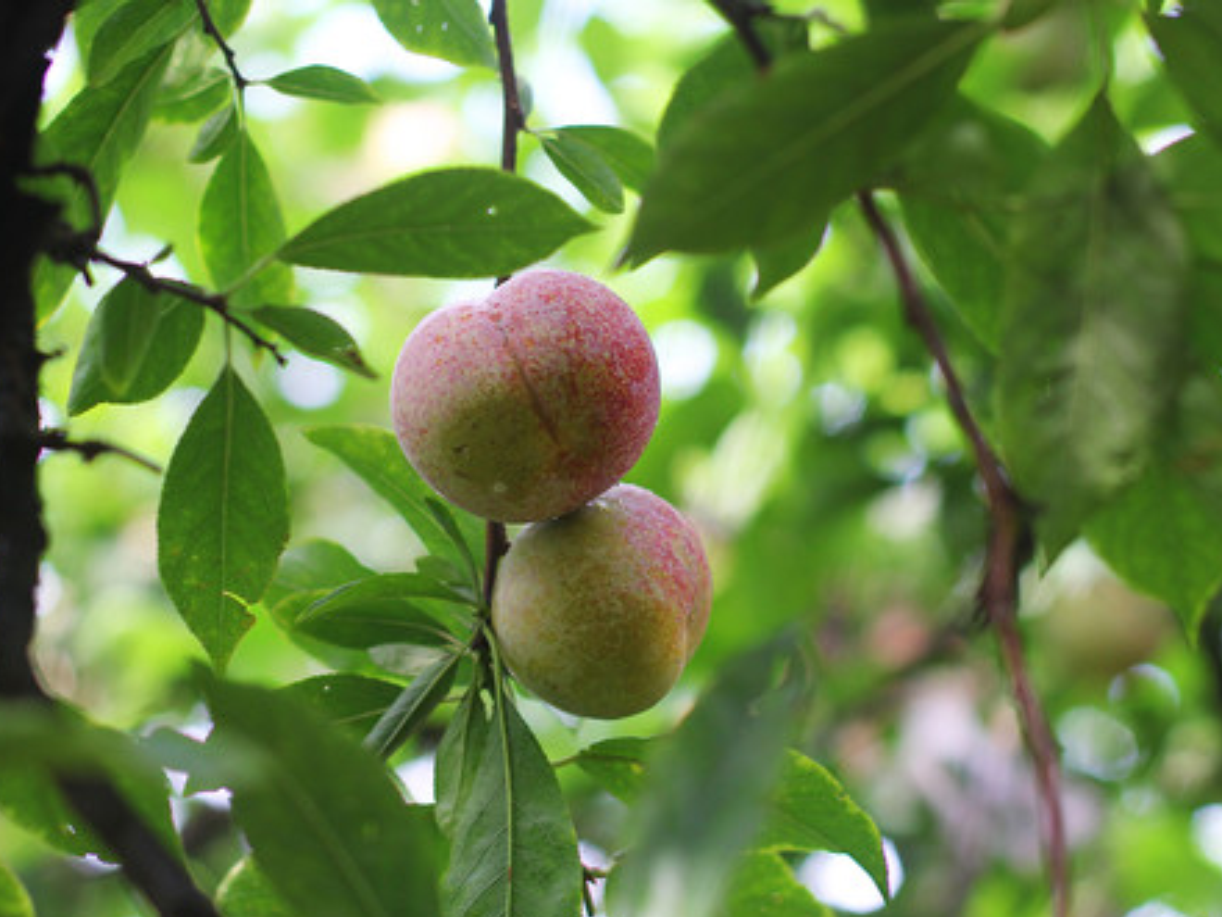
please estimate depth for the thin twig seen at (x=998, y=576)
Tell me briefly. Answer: Roughly 35.2 centimeters from the viewpoint.
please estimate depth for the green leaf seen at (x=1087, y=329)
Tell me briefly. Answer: Roughly 35.1 centimeters from the viewpoint.
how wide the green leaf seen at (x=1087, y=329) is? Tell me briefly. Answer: Roughly 3.0 centimeters.
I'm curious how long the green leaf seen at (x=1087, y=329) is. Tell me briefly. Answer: Looks like 7.4 centimeters.
